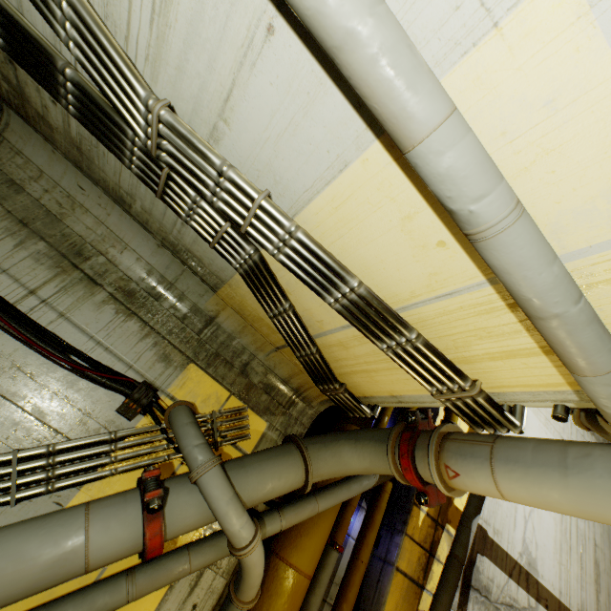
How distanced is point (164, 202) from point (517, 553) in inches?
349

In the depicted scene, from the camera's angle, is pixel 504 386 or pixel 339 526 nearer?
pixel 504 386

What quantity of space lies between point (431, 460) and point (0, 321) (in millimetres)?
4270

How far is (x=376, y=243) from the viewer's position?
2.02m

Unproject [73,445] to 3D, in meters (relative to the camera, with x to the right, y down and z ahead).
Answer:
(-2.20, 1.33, 2.91)

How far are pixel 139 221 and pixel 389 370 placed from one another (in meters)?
3.13

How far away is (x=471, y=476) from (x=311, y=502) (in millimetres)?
1982

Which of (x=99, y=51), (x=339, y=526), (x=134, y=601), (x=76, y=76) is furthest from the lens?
(x=339, y=526)

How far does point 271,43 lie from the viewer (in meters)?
1.49

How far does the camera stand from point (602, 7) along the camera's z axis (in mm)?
957

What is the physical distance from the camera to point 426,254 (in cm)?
189

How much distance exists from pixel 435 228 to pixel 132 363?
334 centimetres

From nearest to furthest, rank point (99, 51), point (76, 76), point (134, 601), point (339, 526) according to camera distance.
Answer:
point (99, 51) < point (76, 76) < point (134, 601) < point (339, 526)

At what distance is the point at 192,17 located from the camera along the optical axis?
1587mm

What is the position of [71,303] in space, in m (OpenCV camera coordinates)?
(-2.50, -0.03, 3.26)

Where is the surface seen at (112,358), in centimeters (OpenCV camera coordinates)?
(-210, 58, 333)

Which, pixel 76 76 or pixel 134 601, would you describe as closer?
pixel 76 76

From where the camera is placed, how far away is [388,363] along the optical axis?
2.95 metres

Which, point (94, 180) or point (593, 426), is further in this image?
point (94, 180)

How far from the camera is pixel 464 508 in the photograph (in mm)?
5242

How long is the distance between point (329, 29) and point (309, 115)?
1.78 ft

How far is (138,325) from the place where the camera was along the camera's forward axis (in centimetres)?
355

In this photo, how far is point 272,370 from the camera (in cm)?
420
